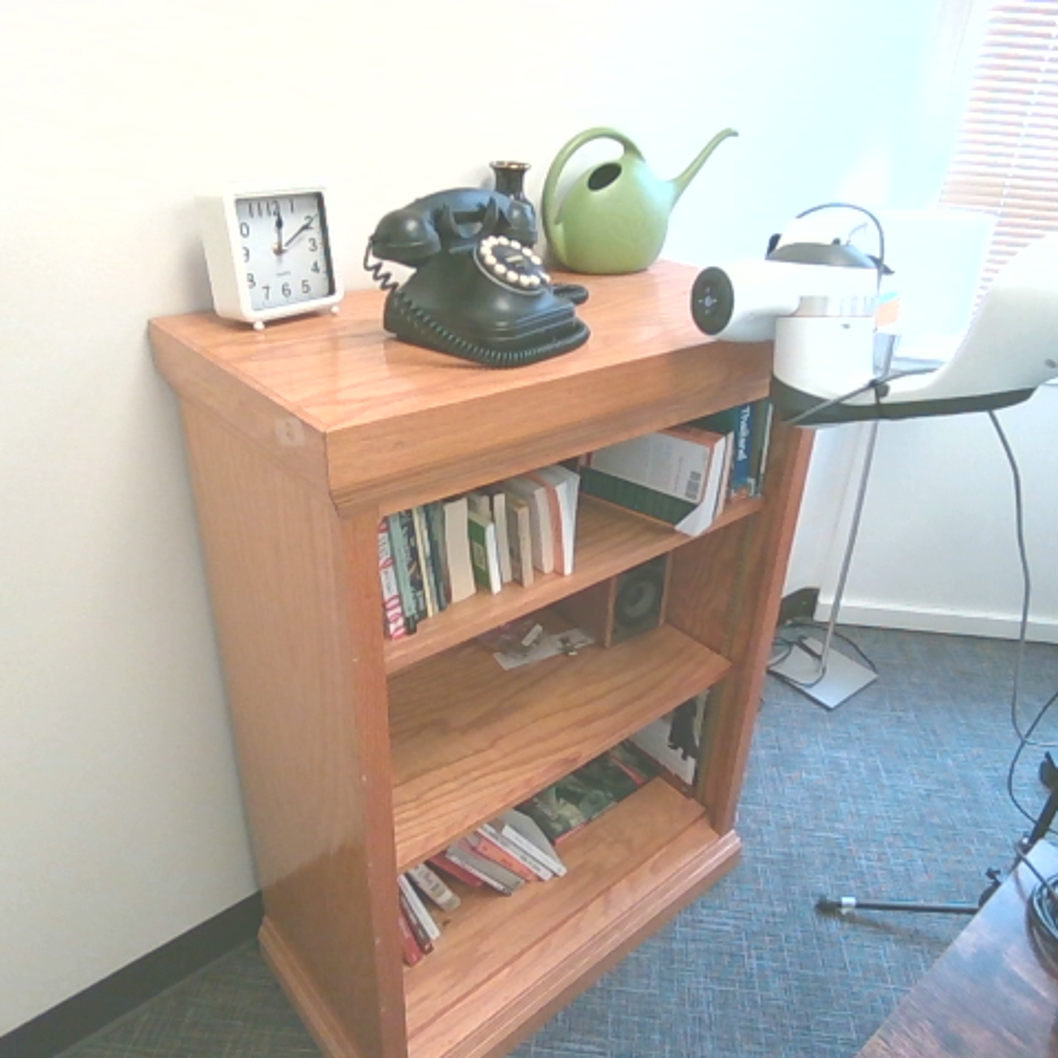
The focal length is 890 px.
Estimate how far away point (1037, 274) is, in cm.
67.3
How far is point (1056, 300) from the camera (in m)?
0.66
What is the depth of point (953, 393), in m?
0.76
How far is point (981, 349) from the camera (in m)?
0.72
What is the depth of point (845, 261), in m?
0.83
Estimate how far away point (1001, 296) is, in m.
0.70
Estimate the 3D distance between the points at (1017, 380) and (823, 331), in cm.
18.6
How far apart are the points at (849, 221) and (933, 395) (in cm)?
28.7
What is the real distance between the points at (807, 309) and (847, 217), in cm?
18.9
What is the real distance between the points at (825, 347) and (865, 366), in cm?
4.8
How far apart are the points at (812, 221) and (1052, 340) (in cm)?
35.8
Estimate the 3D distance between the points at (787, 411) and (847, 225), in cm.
24.1
